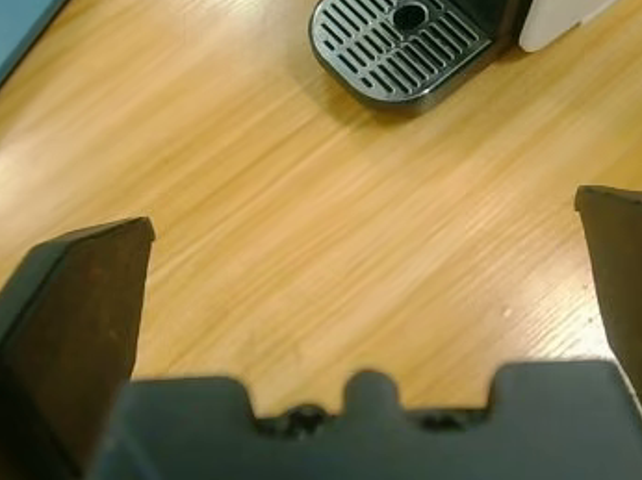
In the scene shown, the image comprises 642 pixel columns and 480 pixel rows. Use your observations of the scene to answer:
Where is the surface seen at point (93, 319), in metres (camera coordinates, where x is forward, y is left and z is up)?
(0.096, 0.039, -0.014)

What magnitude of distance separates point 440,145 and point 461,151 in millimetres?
12

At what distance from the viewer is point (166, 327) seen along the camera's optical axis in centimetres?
28.3

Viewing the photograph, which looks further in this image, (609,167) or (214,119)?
(214,119)

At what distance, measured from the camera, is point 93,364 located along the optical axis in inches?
3.73

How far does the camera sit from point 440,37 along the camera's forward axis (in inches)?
11.60

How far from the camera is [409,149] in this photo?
0.993 ft

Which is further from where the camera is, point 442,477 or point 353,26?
point 353,26

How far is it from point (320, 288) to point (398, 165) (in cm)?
8.0

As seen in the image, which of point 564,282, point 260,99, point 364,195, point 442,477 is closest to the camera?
point 442,477

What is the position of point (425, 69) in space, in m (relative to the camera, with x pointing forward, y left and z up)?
(0.290, -0.055, 0.090)

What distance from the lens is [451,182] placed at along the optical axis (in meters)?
0.294

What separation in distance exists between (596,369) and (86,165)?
1.019ft

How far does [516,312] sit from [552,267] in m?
0.030

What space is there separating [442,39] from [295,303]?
6.31 inches

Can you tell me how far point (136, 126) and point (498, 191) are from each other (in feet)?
0.673

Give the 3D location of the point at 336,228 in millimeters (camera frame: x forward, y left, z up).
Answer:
(291, -9, 6)

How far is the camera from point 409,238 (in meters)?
0.286

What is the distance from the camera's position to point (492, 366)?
0.260 metres

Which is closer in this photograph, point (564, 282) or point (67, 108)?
point (564, 282)

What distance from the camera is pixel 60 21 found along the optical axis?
0.352 metres

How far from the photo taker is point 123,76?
0.335m

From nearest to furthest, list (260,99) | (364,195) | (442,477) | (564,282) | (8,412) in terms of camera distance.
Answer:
(442,477) < (8,412) < (564,282) < (364,195) < (260,99)
